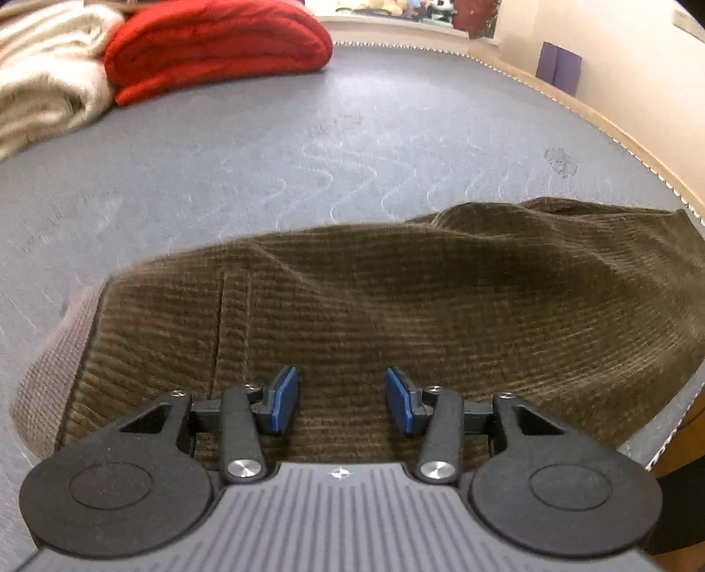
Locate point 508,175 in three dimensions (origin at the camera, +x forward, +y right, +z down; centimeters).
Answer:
(40.9, 22.7, -16.4)

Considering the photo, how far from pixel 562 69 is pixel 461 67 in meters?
0.536

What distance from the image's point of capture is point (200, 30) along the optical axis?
0.533m

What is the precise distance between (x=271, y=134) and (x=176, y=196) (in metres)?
0.185

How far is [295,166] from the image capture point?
0.373 meters

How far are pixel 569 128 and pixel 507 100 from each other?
0.642 feet

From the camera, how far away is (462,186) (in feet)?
1.215

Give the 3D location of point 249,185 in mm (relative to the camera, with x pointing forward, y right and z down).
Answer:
(340, -107, -115)

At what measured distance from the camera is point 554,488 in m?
0.047

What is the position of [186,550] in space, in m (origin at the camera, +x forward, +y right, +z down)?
(0.036, -0.025, 0.041)

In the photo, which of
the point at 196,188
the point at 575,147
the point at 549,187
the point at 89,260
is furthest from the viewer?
the point at 575,147

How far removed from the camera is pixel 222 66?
63.7 centimetres

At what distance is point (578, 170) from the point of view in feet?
1.563

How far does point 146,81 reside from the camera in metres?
0.581

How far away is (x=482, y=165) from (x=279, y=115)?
1.097 ft

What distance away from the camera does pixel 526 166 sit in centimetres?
44.0

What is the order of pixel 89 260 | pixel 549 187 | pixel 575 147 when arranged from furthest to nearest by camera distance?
pixel 575 147 > pixel 549 187 > pixel 89 260

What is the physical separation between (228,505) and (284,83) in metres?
0.799

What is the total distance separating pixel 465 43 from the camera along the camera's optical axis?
121.6 centimetres

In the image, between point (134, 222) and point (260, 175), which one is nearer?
point (134, 222)

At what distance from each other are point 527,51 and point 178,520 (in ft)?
6.631

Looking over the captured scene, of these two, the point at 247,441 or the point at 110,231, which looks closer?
the point at 247,441

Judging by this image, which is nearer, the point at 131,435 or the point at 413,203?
the point at 131,435
